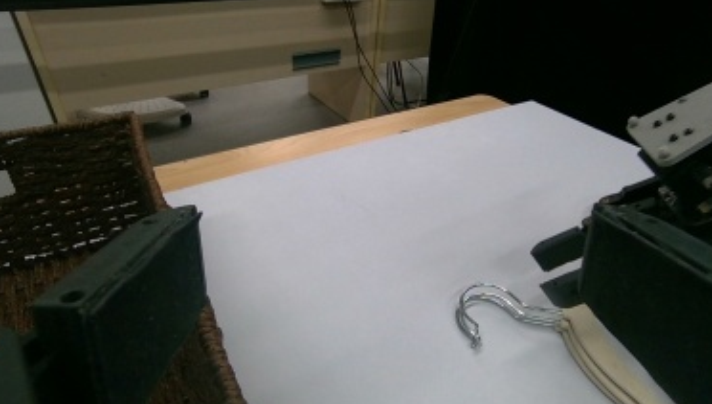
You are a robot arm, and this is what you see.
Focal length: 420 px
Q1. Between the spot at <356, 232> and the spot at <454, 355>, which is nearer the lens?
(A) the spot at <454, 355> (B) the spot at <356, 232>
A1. A

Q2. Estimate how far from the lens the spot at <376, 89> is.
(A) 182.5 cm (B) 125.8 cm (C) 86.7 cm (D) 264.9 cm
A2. A

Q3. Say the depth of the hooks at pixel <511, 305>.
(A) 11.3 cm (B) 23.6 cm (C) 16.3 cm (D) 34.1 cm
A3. D

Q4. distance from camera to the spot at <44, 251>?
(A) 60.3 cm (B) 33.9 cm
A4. B

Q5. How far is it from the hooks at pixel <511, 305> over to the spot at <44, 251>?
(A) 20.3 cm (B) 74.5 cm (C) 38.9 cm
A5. C

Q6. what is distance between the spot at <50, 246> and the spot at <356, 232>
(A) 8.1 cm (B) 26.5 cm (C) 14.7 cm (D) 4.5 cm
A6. B

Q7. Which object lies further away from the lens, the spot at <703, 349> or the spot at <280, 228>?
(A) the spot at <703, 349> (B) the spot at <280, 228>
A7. B

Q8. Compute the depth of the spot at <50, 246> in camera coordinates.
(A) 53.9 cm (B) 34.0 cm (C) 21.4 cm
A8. B

